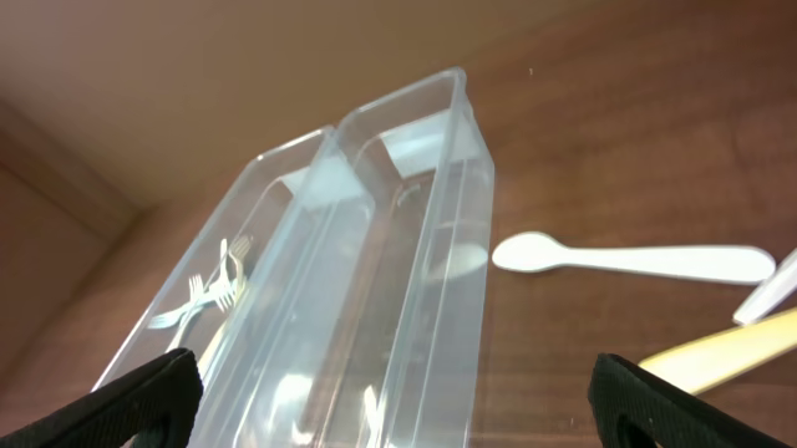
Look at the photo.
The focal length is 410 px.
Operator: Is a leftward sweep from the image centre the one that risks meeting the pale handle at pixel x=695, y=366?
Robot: no
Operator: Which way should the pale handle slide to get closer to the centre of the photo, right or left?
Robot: left
